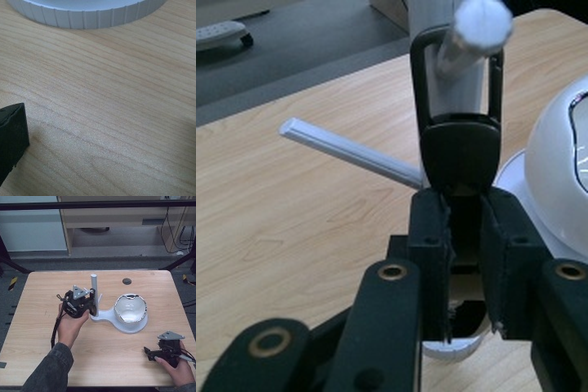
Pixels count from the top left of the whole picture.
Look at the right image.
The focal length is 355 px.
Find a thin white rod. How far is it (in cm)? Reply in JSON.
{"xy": [348, 150], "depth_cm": 11.7}
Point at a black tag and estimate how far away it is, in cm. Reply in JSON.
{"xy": [459, 150], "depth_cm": 10.6}
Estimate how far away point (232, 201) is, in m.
0.303
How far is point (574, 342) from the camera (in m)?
0.058
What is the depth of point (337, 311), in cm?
24.0
